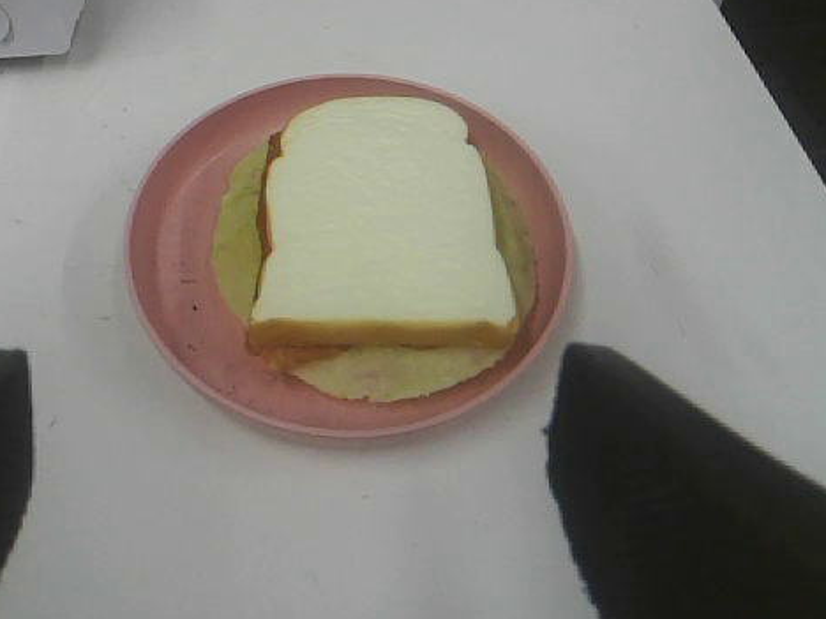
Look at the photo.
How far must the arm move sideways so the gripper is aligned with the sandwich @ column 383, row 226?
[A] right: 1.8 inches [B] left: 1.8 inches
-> A
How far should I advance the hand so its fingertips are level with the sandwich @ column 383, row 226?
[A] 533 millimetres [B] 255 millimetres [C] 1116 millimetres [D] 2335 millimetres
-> B
